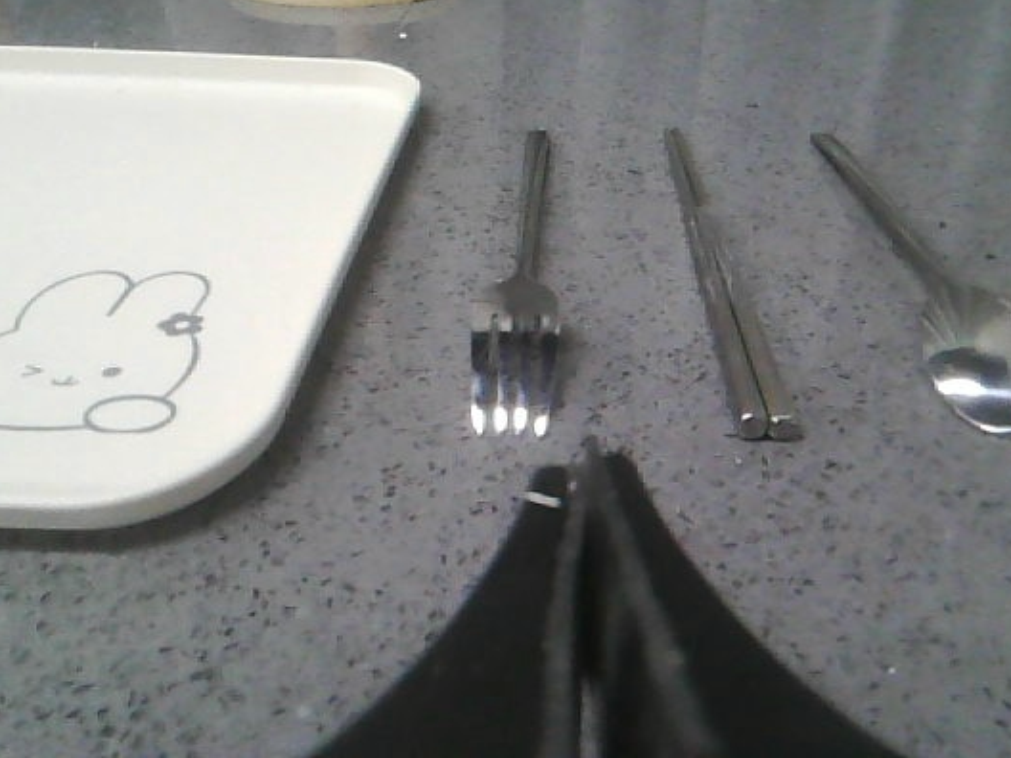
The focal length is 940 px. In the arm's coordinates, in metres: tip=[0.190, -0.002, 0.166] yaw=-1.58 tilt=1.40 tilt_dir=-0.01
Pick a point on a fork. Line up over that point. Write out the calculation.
Fork: pixel (521, 301)
Spot straight below the gripper: below the picture
Offset right in the picture: about -0.019 m
Offset up in the picture: about 0.136 m
Picture right, in the arm's axes = (cos(yaw), sin(yaw)) = (cos(-1.58), sin(-1.58)) = (-0.009, -1.000)
Picture up, in the arm's axes = (-sin(yaw), cos(yaw)) = (1.000, -0.009)
Move = offset right * picture right + offset up * picture up = -0.019 * (-0.009, -1.000) + 0.136 * (1.000, -0.009) = (0.136, 0.018) m
New position = tip + move = (0.190, -0.002) + (0.136, 0.018) = (0.326, 0.016) m
Length of the move = sqrt(0.136^2 + 0.018^2) = 0.137 m
Lined up to begin with (within 0.02 m)? 0.137 >= 0.02, so no
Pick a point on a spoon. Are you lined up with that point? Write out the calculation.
Spoon: pixel (950, 309)
Spot straight below the gripper: below the picture
Offset right in the picture: about 0.106 m
Offset up in the picture: about 0.151 m
Picture right, in the arm's axes = (cos(yaw), sin(yaw)) = (cos(-1.58), sin(-1.58)) = (-0.009, -1.000)
Picture up, in the arm's axes = (-sin(yaw), cos(yaw)) = (1.000, -0.009)
Move = offset right * picture right + offset up * picture up = 0.106 * (-0.009, -1.000) + 0.151 * (1.000, -0.009) = (0.150, -0.107) m
New position = tip + move = (0.190, -0.002) + (0.150, -0.107) = (0.340, -0.109) m
Length of the move = sqrt(0.150^2 + (-0.107)^2) = 0.184 m
Lined up (within 0.02 m)? 0.184 >= 0.02, so no
